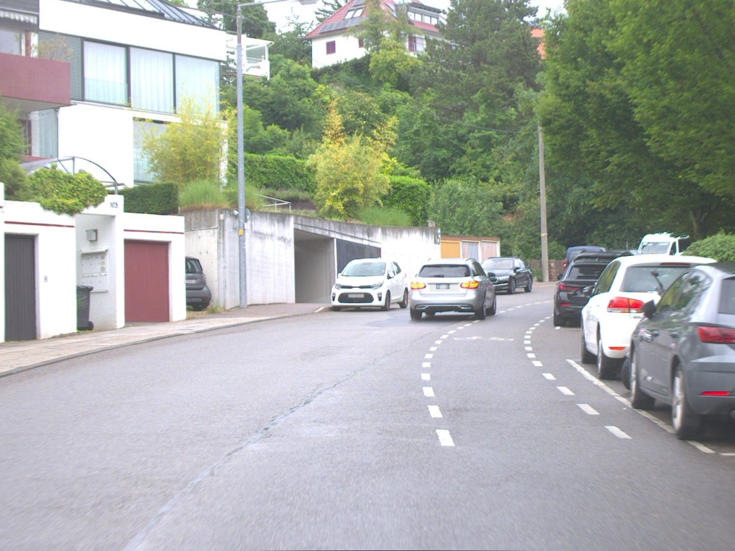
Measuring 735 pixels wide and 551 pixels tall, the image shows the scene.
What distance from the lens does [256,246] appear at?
44280mm

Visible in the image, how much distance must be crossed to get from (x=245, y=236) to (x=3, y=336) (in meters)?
17.2

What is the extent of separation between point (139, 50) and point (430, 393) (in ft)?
161

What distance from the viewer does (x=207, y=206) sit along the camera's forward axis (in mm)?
45610

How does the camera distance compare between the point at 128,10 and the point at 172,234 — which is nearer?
the point at 172,234

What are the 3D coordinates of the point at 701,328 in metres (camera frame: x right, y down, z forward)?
(2.67, 0.42, 12.58)

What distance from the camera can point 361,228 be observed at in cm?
5664

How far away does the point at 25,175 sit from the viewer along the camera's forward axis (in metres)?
31.4

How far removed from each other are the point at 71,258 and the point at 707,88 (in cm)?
1510

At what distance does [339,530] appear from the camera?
8.64 m

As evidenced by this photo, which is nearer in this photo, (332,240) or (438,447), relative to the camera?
(438,447)

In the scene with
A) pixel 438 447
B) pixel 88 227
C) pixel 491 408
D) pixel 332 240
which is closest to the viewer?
pixel 438 447

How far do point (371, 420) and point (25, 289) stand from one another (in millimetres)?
18329

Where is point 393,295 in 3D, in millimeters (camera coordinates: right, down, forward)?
(736, 536, 43989)

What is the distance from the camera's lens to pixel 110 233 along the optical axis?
35.1 meters

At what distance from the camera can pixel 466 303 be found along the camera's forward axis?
119 feet

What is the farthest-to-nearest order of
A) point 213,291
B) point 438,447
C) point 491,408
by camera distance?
point 213,291 > point 491,408 > point 438,447

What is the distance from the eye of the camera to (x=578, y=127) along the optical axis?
1663 inches

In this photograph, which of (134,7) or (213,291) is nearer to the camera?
(213,291)

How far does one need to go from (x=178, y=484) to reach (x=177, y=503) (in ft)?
2.61

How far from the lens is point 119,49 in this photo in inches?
2470

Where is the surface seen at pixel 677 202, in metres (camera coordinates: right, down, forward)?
(8.14, -1.90, 41.28)

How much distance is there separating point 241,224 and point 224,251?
0.92 meters
